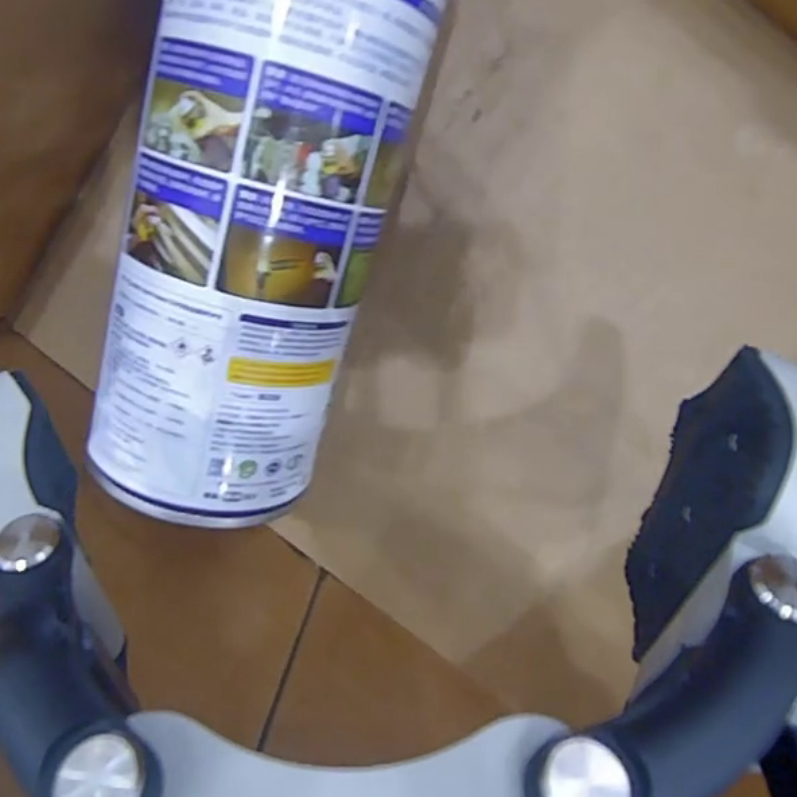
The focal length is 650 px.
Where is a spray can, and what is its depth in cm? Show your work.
Pixel: (264, 197)
Opposite edges: (150, 70), (415, 120)
Apparent size = √((415 − 150)² + (120 − 70)²) = 270 px
Real size ≈ 6.0 cm
Distance from the camera = focal length × real size / apparent size = 650 × 6.0 / 270 = 14.4 cm
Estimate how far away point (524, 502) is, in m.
0.216
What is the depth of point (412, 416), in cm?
21.5
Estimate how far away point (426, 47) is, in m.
0.147
